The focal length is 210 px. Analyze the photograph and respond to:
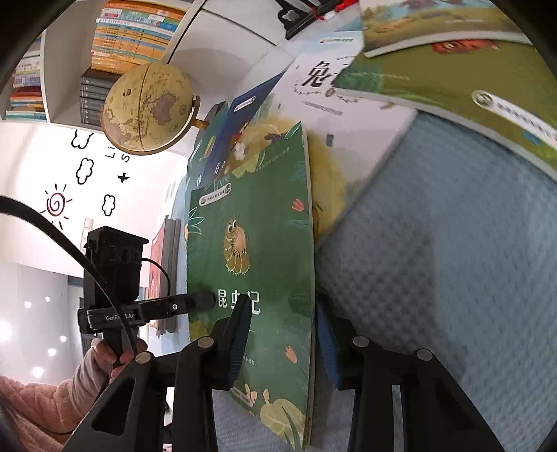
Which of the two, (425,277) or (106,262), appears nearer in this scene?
(425,277)

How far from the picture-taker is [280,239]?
0.440 ft

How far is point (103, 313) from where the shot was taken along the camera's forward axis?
140mm

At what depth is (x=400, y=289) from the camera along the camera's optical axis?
8.2 cm

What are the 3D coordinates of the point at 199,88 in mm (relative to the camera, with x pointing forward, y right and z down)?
(374, -188, -367)

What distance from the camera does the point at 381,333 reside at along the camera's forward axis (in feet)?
0.278

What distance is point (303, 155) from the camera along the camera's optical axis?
12.7 cm

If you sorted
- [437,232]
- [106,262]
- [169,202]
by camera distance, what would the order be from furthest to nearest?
[169,202], [106,262], [437,232]

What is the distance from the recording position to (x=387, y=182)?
92mm

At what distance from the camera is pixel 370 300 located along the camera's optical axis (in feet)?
0.303

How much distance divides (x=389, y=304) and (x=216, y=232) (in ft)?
0.541

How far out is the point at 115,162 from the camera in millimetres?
1316

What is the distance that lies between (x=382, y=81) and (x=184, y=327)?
0.378m

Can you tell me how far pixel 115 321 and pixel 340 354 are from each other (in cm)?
18.8

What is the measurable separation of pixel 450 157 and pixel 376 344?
0.086 metres

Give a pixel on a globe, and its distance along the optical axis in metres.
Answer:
(148,108), 0.249 metres

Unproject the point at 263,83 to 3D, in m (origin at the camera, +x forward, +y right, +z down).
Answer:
(0.225, -0.023, -0.215)

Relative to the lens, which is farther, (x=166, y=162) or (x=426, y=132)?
(x=166, y=162)
